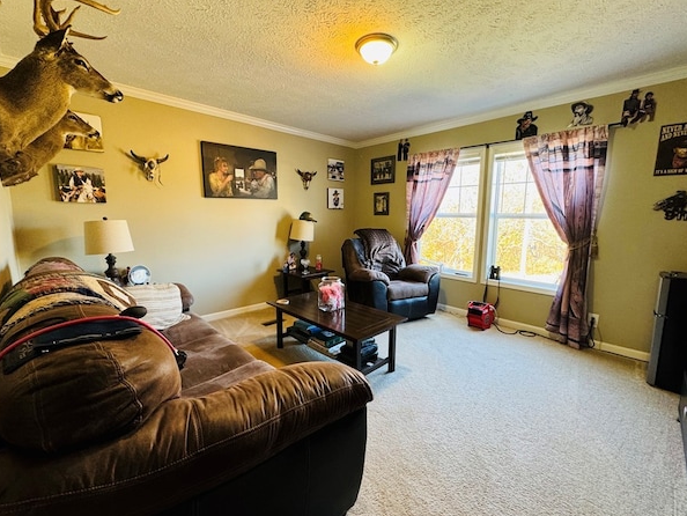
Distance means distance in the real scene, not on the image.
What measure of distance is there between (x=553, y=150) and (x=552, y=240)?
0.90 meters

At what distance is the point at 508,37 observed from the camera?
1936mm

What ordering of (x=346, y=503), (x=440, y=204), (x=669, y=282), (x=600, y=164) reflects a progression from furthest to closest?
1. (x=440, y=204)
2. (x=600, y=164)
3. (x=669, y=282)
4. (x=346, y=503)

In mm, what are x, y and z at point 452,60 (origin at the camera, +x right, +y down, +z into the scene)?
(828, -1492, 2235)

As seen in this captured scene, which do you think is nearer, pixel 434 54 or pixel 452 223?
pixel 434 54

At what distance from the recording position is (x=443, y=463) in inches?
61.1

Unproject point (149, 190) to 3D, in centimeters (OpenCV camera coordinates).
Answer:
(-197, -69, 309)

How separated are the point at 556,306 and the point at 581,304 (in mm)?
197

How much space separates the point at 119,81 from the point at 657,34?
409 centimetres

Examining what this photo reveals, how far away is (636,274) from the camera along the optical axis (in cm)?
259

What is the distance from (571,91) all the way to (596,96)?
7.9 inches

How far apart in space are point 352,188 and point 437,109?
1.94m

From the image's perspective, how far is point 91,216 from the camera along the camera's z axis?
111 inches

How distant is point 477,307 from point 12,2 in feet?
13.8

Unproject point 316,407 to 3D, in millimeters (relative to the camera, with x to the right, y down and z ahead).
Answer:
(-83, 464, 939)

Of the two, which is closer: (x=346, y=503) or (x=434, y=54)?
(x=346, y=503)

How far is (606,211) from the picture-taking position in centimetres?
270

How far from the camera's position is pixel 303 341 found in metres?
2.56

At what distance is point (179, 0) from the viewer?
1.66 metres

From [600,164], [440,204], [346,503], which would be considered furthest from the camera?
[440,204]

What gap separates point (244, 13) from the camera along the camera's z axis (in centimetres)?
175

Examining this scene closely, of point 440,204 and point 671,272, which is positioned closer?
point 671,272

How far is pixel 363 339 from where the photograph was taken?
2.05 metres
